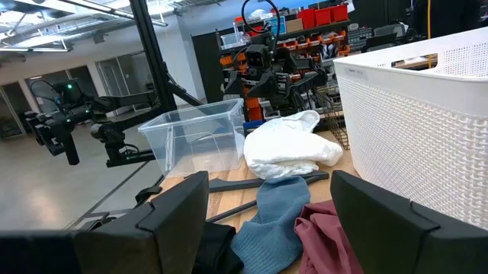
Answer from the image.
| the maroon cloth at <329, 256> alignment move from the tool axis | 78 mm right, 151 mm down |
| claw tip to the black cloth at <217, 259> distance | 247 mm |
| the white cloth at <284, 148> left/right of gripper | Right |
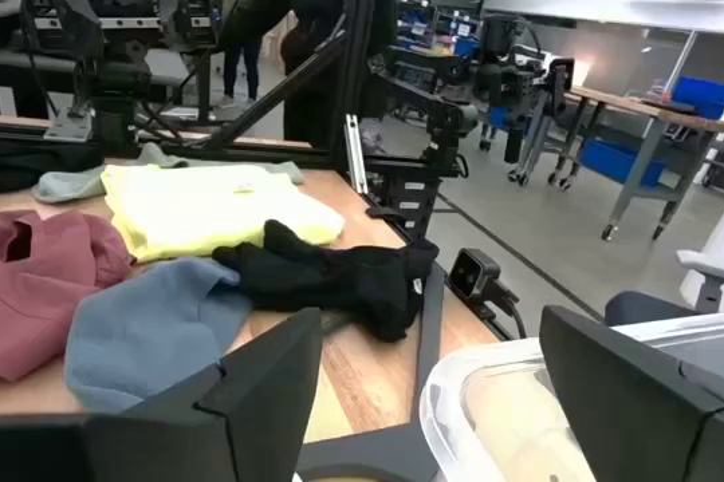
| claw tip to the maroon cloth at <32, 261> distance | 352 mm |
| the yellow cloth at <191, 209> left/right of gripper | Left |
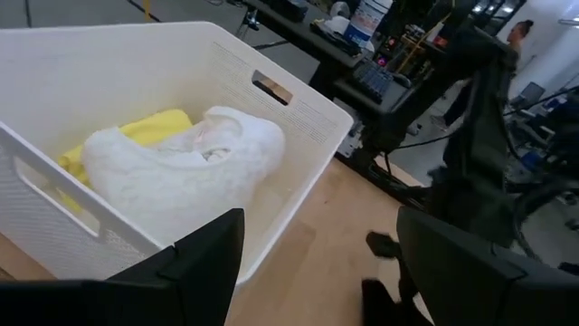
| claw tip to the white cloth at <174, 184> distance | 274 mm |
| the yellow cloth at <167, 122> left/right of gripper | Left |
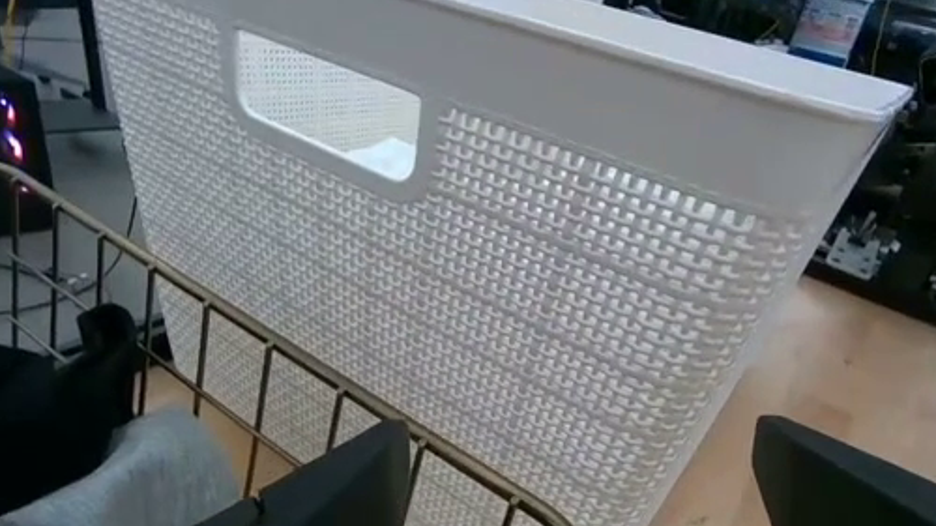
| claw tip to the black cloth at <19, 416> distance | 203 mm |
